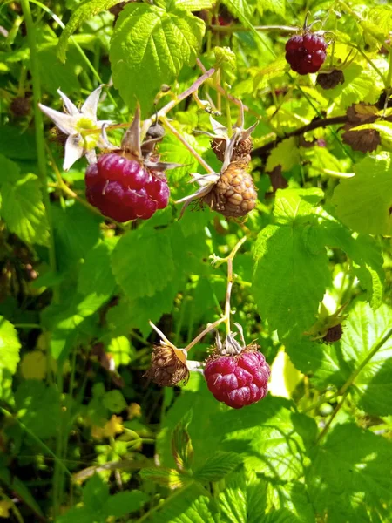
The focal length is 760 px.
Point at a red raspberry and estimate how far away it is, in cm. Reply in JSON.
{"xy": [125, 188], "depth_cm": 15.4}
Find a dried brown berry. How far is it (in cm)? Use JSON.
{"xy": [233, 192], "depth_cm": 16.6}
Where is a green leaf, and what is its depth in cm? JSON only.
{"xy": [290, 264], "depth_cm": 20.5}
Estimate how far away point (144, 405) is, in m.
0.303
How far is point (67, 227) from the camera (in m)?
0.257
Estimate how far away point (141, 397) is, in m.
0.304
